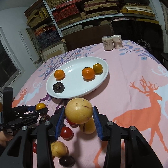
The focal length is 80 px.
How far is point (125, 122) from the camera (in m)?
0.143
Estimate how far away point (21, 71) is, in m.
1.223
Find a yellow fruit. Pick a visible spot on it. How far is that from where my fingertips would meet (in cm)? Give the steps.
Where the fingertips would meet: pixel (79, 110), depth ≈ 12.9 cm
Yellow fruit: pixel (78, 110), depth ≈ 10.7 cm
Ahead = object depth - fingertip depth = 10.7 - 12.9 = -2.2 cm
Right of the fingertips ≈ -0.2 cm
Down from the fingertips ≈ -0.5 cm
Distance = √(ahead² + right² + down²) = √((-2.2)² + (-0.2)² + (-0.5)²) = 2.3 cm
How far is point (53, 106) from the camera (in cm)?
26.0
